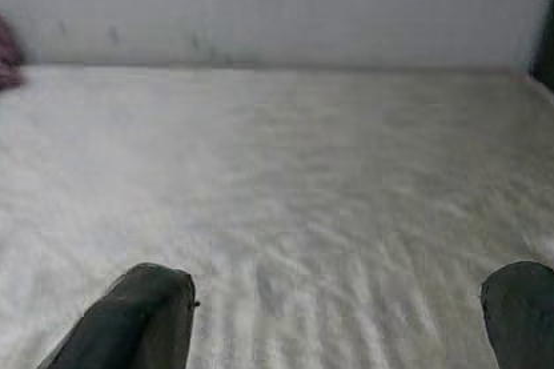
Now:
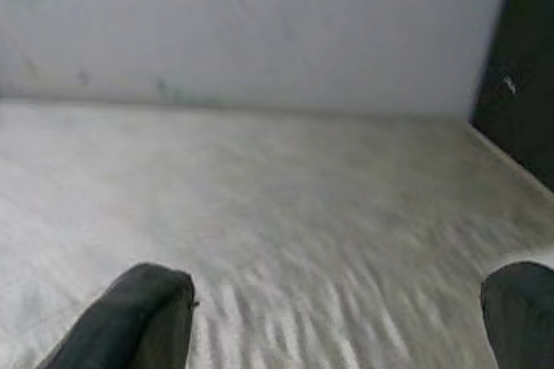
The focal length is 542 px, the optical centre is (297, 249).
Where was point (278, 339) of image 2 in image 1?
[298, 321]
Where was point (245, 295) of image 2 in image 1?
[266, 272]
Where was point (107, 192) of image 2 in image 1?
[132, 160]
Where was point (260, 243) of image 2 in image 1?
[286, 213]
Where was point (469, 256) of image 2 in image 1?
[518, 227]
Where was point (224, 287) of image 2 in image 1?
[244, 263]
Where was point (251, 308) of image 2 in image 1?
[271, 286]
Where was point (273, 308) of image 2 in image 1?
[295, 287]
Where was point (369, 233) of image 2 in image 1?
[407, 202]
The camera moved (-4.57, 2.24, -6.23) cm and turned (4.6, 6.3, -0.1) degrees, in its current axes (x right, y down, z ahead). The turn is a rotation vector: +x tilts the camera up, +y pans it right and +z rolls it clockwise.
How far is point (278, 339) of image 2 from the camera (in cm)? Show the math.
Match in image 1: (298, 321)
Lens distortion: small
Corrected for the turn = (298, 321) rotated by (-4.6, -6.3, 0.1) degrees = (238, 366)
Parallax in x = 238 − 278 = -40 px
Pixels from centre = 238 − 297 = -59 px
Depth = (focal length × move right − pixels from centre × move ahead) ÷ parallax = (542 × (-4.57) − (-59) × (-6.23)) ÷ (-40) = (-2476.94 − 367.57) ÷ (-40) = -2844.51 ÷ (-40) = 71.1 cm
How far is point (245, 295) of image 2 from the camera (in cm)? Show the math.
Match in image 1: (266, 272)
Lens distortion: small
Corrected for the turn = (266, 272) rotated by (-4.6, -6.3, 0.1) degrees = (205, 316)
Parallax in x = 205 − 245 = -40 px
Pixels from centre = 205 − 297 = -92 px
Depth = (focal length × move right − pixels from centre × move ahead) ÷ parallax = (542 × (-4.57) − (-92) × (-6.23)) ÷ (-40) = (-2476.94 − 573.16) ÷ (-40) = -3050.1 ÷ (-40) = 76.3 cm
